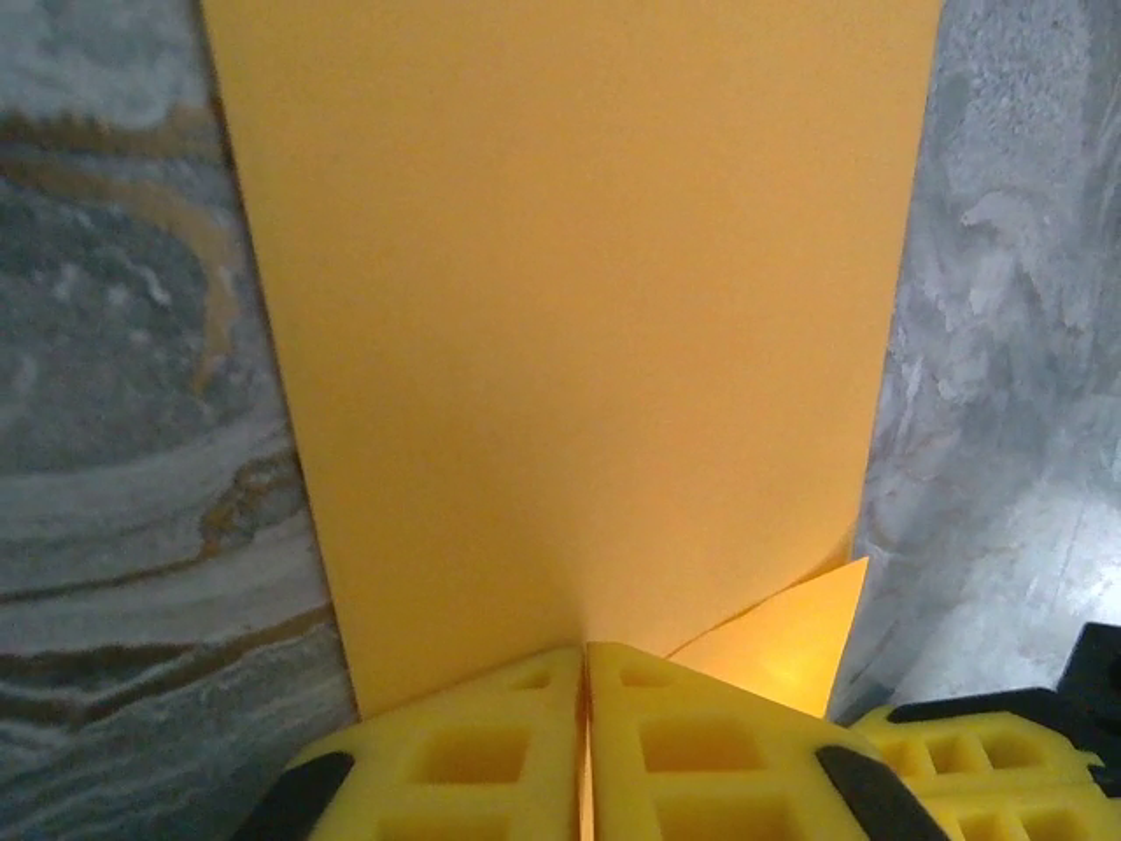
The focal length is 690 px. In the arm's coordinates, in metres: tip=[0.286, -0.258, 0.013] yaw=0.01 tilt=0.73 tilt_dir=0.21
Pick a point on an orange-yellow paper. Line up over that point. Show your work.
Orange-yellow paper: at (578, 244)
Going straight down, the gripper lands at: (574, 677)
Error right in the picture ≈ -0.001 m
Error up in the picture ≈ 0.057 m
Picture right, in the arm's axes = (cos(yaw), sin(yaw)) = (cos(0.01), sin(0.01)) = (1.000, 0.010)
Picture up, in the arm's axes = (-sin(yaw), cos(yaw)) = (-0.010, 1.000)
Move = error right × picture right + error up × picture up = -0.001 × (1.000, 0.010) + 0.057 × (-0.010, 1.000) = (-0.002, 0.057) m
New position = tip + move = (0.286, -0.258) + (-0.002, 0.057) = (0.284, -0.201) m
Distance to move = √((-0.002)² + 0.057²) = 0.057 m
Already lined up (within 0.02 m)? 0.057 ≥ 0.02, so no
